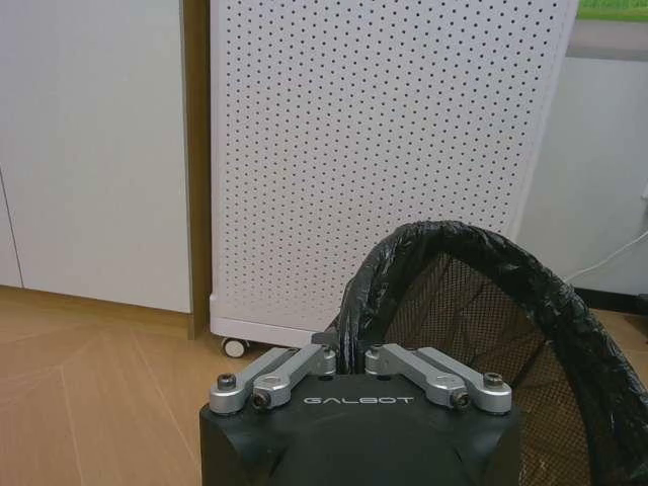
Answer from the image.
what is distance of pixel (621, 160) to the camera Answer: 107.2 centimetres.
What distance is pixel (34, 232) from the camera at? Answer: 82.7 centimetres.
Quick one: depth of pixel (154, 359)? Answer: 80.6 centimetres.
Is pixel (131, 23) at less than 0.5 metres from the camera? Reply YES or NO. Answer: NO.
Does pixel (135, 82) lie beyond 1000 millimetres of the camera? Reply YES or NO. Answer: NO.
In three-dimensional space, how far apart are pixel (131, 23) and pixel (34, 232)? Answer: 47.4 centimetres.
